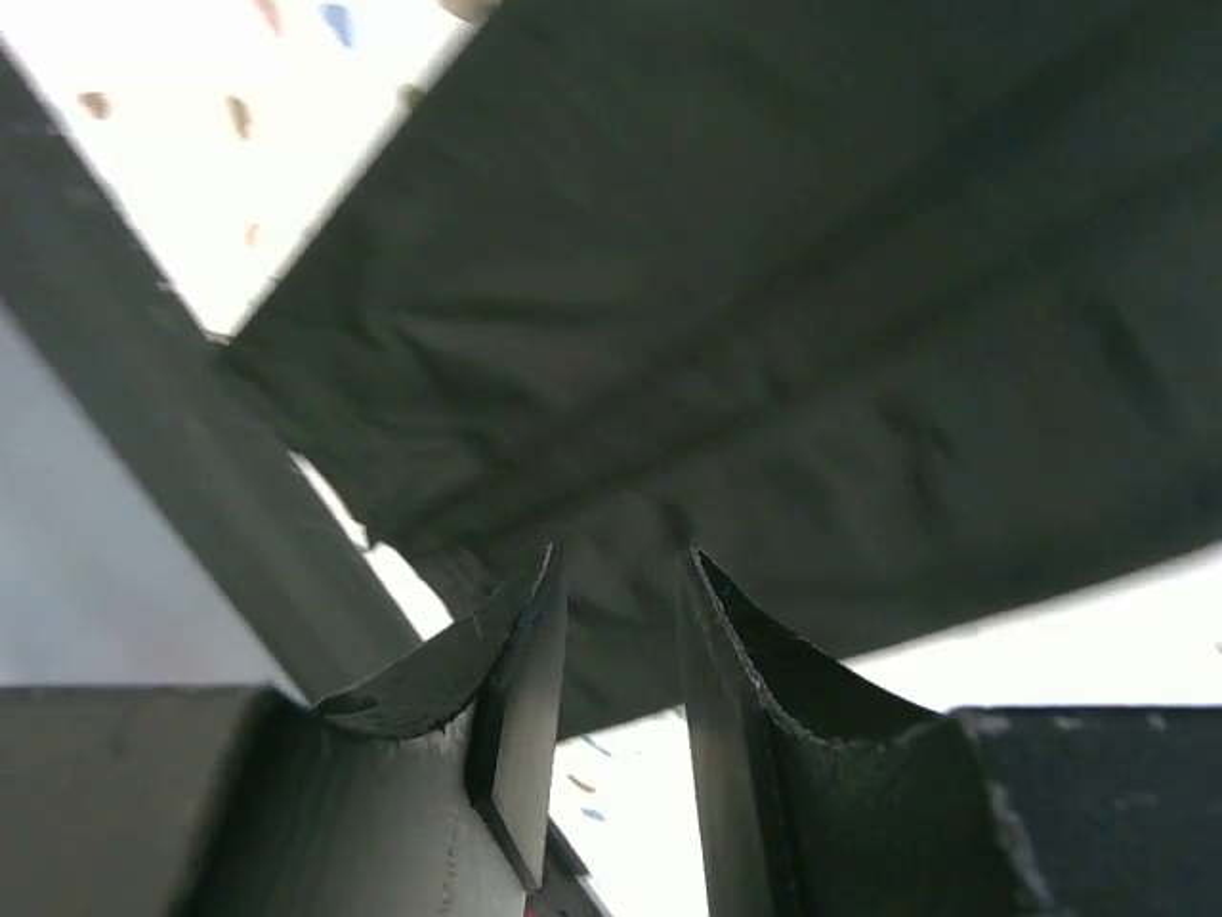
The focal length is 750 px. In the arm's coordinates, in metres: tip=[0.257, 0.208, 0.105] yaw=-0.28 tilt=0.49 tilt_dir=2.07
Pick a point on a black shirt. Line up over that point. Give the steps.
Black shirt: at (802, 325)
Where the gripper would land: (734, 375)
Offset right in the picture ≈ 0.019 m
Offset up in the picture ≈ 0.018 m
Picture right, in the arm's axes = (cos(yaw), sin(yaw)) = (cos(-0.28), sin(-0.28)) = (0.961, -0.276)
Picture up, in the arm's axes = (-sin(yaw), cos(yaw)) = (0.276, 0.961)
Move = offset right · picture right + offset up · picture up = 0.019 · (0.961, -0.276) + 0.018 · (0.276, 0.961) = (0.023, 0.012) m
Target = tip + move = (0.257, 0.208) + (0.023, 0.012) = (0.280, 0.220) m
Distance to move = √(0.023² + 0.012²) = 0.026 m
Lined up before the move (within 0.02 m)? 0.026 ≥ 0.02, so no
